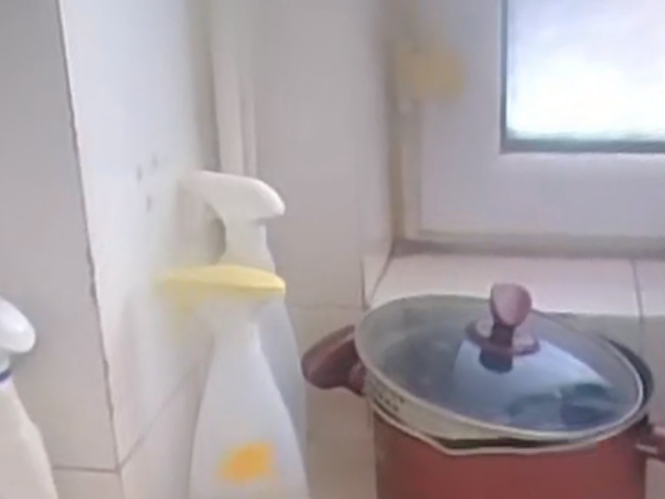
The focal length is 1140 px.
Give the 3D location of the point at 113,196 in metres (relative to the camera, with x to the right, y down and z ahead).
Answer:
(-0.171, -0.042, 0.898)

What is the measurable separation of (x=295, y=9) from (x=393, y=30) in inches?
4.13

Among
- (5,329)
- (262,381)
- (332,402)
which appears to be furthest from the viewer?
(332,402)

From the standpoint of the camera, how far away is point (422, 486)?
93.3cm

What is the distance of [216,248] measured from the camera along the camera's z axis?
0.95m

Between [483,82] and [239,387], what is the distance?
21.91 inches

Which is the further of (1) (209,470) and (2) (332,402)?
(2) (332,402)

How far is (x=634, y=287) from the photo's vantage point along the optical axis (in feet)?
4.02

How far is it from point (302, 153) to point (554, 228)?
14.98 inches

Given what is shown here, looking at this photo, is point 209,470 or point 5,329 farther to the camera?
point 209,470

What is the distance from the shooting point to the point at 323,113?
135.7 cm

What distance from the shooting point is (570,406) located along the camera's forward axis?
3.262ft

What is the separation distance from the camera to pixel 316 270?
124.8 centimetres

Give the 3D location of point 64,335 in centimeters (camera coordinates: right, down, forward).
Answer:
(-19.3, 6.2, 83.0)

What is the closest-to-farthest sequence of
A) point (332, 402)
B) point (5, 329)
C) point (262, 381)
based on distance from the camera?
point (5, 329) → point (262, 381) → point (332, 402)

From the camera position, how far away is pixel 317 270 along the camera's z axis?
1254 mm

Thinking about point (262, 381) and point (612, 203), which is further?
point (612, 203)

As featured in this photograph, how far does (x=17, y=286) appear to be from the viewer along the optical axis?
2.668 feet

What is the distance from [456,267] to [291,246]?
205mm

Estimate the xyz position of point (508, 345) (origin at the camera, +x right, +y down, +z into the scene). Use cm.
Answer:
(14.4, 7.8, 92.4)

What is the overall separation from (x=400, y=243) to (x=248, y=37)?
292mm

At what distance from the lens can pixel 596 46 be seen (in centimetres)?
117.9
